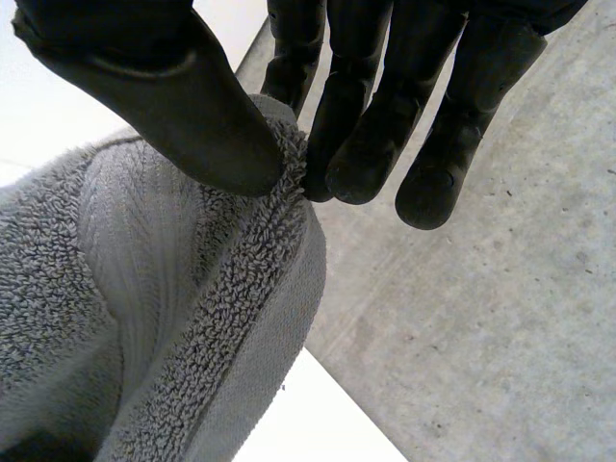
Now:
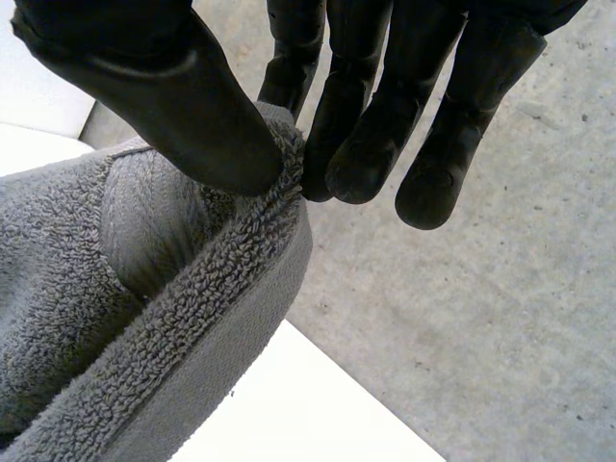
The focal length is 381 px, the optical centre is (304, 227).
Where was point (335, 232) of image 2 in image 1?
[455, 331]
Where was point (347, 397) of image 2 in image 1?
out of view
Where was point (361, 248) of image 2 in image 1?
[492, 357]
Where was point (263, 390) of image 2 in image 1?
out of view
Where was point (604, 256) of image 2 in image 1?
out of view
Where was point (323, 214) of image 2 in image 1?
[440, 306]
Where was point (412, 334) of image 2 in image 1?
out of view
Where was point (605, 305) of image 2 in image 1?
out of view
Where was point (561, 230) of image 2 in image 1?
out of view
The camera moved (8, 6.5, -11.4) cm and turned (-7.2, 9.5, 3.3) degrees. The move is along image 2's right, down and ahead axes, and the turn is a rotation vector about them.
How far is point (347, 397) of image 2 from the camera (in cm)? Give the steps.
Match in image 1: out of view, so can't triangulate
Depth ≈ 67.0 cm
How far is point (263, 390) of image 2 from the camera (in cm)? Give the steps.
Match in image 1: out of view, so can't triangulate
Depth ≈ 56.9 cm
